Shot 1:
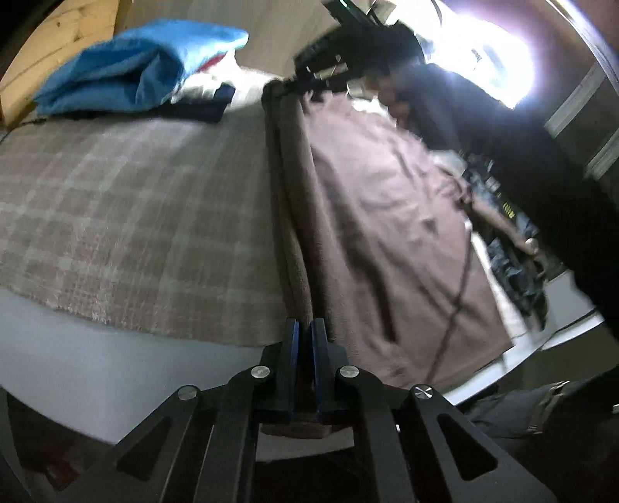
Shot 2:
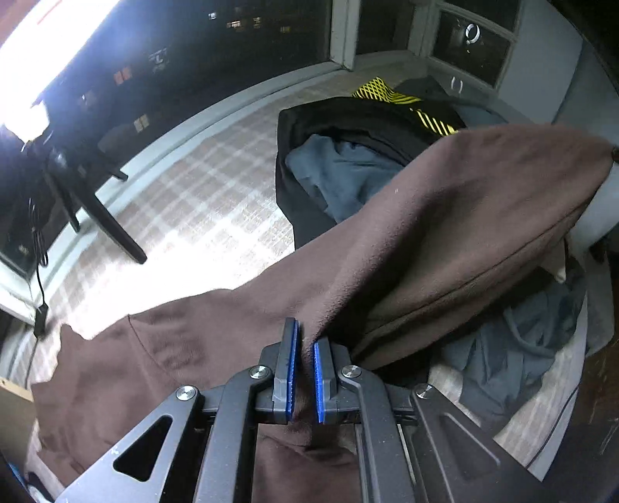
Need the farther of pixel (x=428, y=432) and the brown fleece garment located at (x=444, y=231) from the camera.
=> the brown fleece garment located at (x=444, y=231)
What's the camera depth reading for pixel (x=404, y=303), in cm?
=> 10.7 cm
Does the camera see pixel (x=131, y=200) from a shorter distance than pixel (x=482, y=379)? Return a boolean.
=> false
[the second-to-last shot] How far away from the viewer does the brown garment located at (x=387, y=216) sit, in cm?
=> 29.3 cm
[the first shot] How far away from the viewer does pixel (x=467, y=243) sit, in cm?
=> 39.9 cm
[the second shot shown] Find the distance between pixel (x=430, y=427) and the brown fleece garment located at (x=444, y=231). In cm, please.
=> 9.4 cm
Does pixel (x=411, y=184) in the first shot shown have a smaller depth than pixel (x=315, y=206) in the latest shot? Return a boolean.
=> false
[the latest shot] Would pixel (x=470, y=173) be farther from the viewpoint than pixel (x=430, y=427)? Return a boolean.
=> true
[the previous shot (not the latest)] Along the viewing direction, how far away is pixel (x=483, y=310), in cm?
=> 31.2 cm
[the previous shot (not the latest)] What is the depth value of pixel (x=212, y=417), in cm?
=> 6.3 cm
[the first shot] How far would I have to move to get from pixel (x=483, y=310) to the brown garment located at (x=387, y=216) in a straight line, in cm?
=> 24.1 cm
